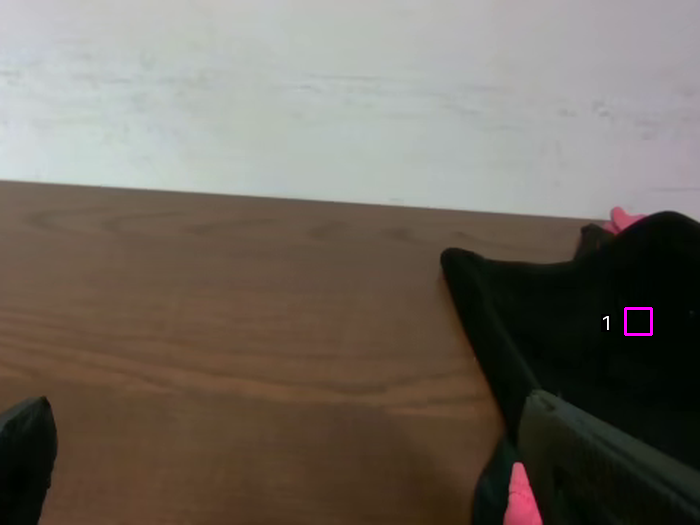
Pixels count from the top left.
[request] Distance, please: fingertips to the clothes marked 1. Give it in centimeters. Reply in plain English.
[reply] Roughly 40.7 centimetres.
